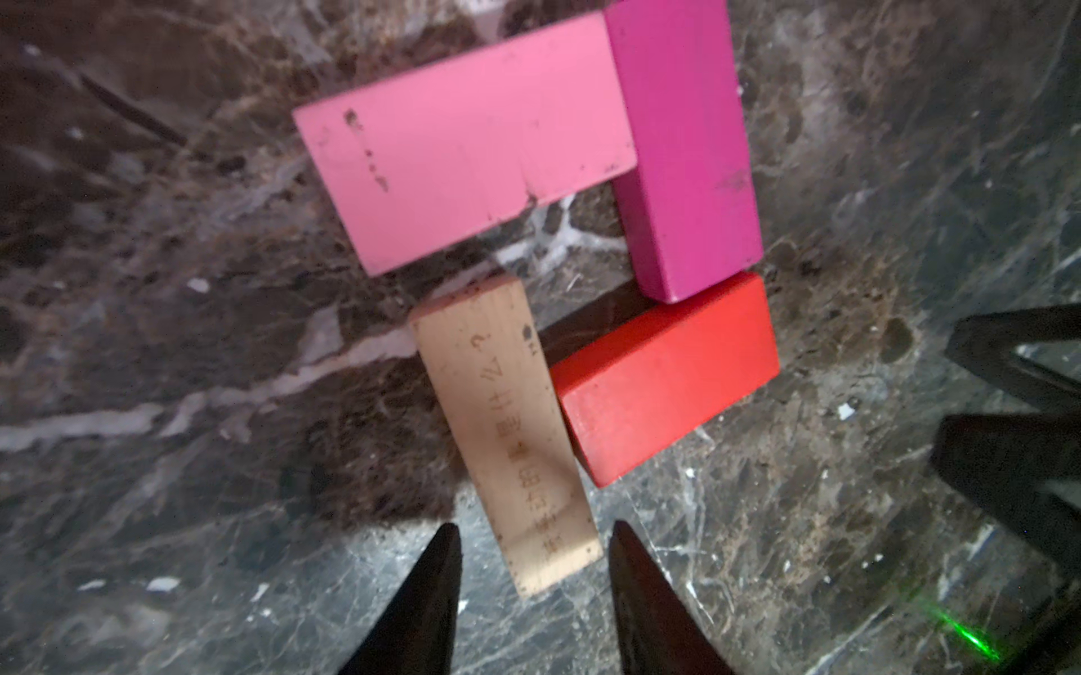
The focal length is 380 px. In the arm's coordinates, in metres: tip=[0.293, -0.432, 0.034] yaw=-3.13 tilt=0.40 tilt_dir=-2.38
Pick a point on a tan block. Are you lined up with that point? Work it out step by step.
Tan block: at (497, 409)
Going straight down, the gripper lands at: (530, 540)
Error right in the image ≈ -0.009 m
Error up in the image ≈ 0.034 m
Image right, in the arm's axes = (cos(yaw), sin(yaw)) = (cos(-3.13), sin(-3.13)) = (-1.000, -0.012)
Image up, in the arm's axes = (-sin(yaw), cos(yaw)) = (0.012, -1.000)
Move = error right × image right + error up × image up = -0.009 × (-1.000, -0.012) + 0.034 × (0.012, -1.000) = (0.009, -0.034) m
New position = tip + move = (0.293, -0.432) + (0.009, -0.034) = (0.302, -0.466) m
Length of the move = √(0.009² + (-0.034)²) = 0.035 m
Lined up (within 0.02 m)? 0.035 ≥ 0.02, so no
